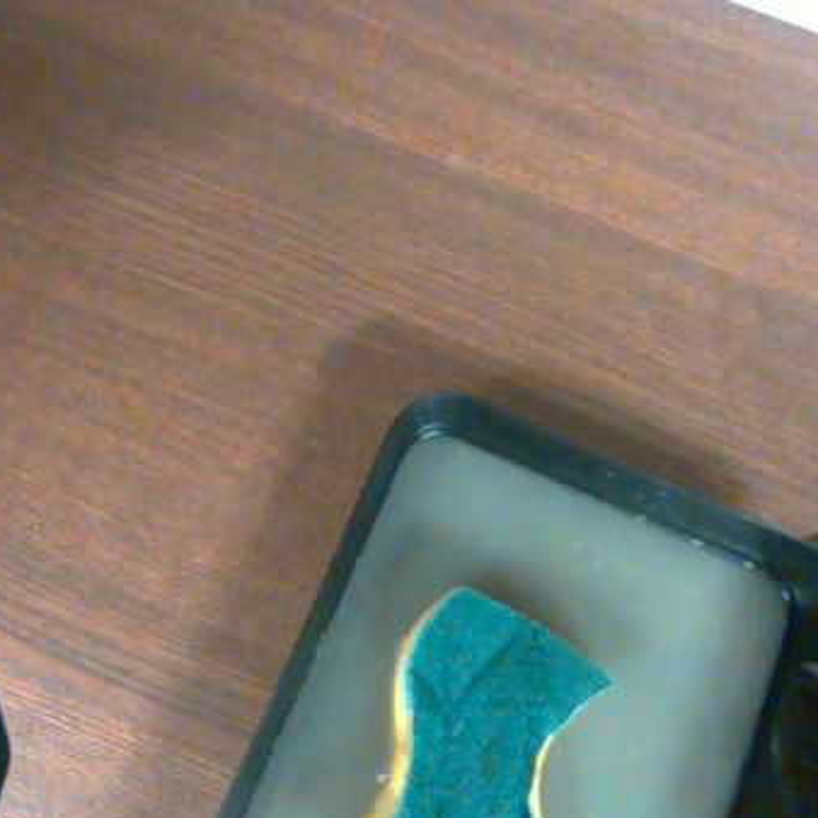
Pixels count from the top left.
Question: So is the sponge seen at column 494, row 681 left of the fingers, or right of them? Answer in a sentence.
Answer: With respect to the fingers, the sponge seen at column 494, row 681 is located on the right.

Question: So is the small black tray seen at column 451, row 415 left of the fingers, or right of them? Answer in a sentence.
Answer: With respect to the fingers, the small black tray seen at column 451, row 415 is located on the right.

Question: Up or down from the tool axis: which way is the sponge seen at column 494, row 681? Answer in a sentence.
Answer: In gripper coordinates, pointing straight at the sponge seen at column 494, row 681 requires the gripper to move down.

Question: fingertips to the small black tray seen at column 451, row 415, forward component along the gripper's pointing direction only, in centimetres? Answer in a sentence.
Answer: Only counting the approach direction, the small black tray seen at column 451, row 415 is forward of the fingertip plane by 22.8 cm.

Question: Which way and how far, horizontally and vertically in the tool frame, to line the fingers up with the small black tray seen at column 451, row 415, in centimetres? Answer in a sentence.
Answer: The sideways and vertical offset from the gripper's axis to the small black tray seen at column 451, row 415 is 2.3 cm right and 6.4 cm down.

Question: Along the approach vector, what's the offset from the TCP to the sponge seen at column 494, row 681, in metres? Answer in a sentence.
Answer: In the gripper's forward direction, the gap from the tips to the sponge seen at column 494, row 681 measures 0.145 m.

